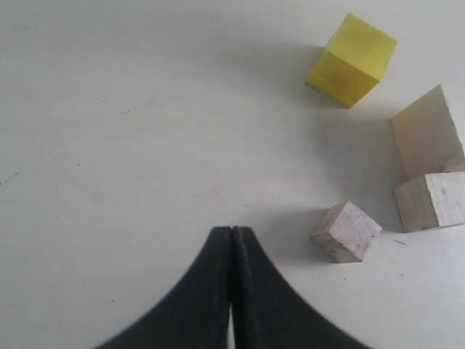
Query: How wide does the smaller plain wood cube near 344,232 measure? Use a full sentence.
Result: Width-wise, the smaller plain wood cube near 344,232 comes in at 51 mm.
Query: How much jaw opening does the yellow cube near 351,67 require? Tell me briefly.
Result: Edge to edge, the yellow cube near 351,67 spans 64 mm.
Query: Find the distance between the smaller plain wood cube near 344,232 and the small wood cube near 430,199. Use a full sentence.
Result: As the crow flies, the smaller plain wood cube near 344,232 to the small wood cube near 430,199 is 92 mm.
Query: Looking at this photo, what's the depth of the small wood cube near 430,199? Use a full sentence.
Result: The depth at the small wood cube near 430,199 is 339 mm.
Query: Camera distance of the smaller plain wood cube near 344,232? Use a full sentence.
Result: In camera coordinates, the smaller plain wood cube near 344,232 has a depth of 321 mm.
